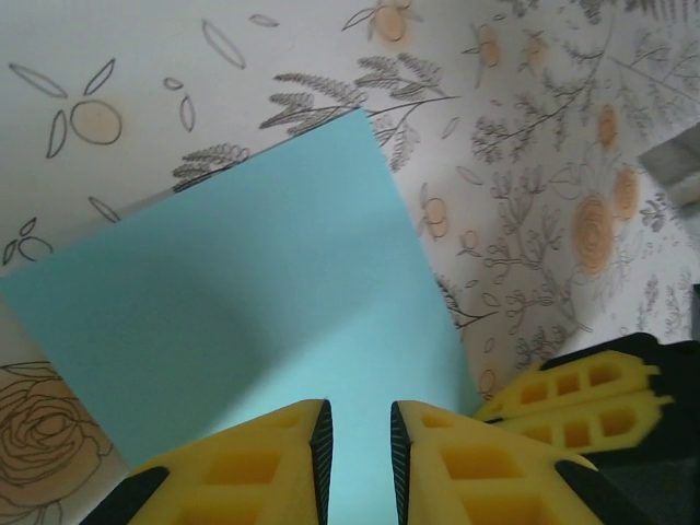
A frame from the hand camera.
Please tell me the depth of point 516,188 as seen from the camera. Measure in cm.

16.9

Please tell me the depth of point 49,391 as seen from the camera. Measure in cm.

8.5

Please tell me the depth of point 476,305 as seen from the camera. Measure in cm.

15.8

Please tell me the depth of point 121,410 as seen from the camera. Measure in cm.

9.2

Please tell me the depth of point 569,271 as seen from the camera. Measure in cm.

19.3

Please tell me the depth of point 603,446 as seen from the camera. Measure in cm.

11.3

